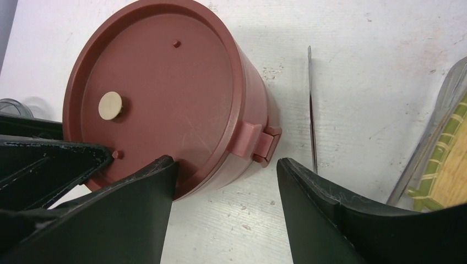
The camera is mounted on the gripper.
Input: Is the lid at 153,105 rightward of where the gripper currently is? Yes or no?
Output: No.
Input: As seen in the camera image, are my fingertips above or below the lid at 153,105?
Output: Below.
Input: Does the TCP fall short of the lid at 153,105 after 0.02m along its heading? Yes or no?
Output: Yes.
